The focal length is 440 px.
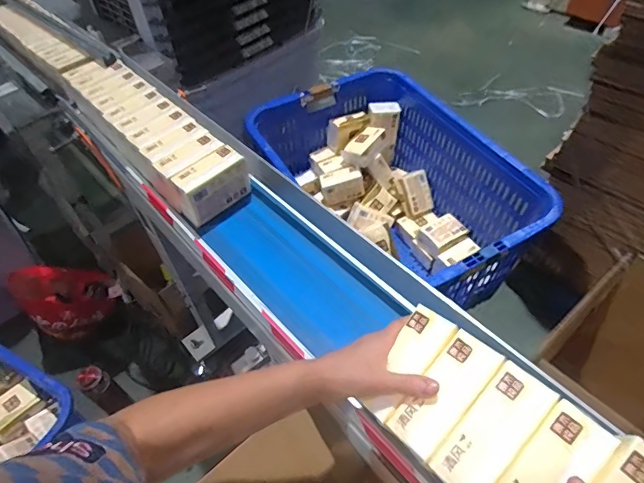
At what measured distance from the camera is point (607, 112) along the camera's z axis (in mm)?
1105

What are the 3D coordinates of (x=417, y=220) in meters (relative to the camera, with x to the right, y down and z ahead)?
(0.286, -0.062, 1.321)

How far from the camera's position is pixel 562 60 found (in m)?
2.346

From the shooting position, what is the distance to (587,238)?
131.3 cm

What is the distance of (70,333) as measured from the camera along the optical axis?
1.393 metres

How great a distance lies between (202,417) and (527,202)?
2.911ft

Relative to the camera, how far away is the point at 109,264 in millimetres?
1354

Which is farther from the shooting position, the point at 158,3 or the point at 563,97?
the point at 563,97

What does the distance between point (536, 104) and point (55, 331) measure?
2.335 metres

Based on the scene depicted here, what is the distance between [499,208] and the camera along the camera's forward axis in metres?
1.122

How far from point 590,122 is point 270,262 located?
0.930 metres

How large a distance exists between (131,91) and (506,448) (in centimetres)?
87.9

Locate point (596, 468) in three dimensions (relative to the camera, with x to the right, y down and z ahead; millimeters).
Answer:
(215, 177, 344)

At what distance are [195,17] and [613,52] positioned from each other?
1.077 meters

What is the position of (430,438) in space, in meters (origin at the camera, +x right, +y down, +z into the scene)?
(0.097, 0.176, 0.393)

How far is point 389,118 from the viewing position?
1303 mm

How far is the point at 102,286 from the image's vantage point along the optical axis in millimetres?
1404

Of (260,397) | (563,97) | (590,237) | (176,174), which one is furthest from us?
(563,97)

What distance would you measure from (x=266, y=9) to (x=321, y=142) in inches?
18.20

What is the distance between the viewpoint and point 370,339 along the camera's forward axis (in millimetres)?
456

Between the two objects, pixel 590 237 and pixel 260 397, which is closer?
pixel 260 397

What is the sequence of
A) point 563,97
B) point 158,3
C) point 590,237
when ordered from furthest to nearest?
point 563,97 > point 590,237 > point 158,3

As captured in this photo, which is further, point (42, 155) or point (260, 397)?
point (42, 155)
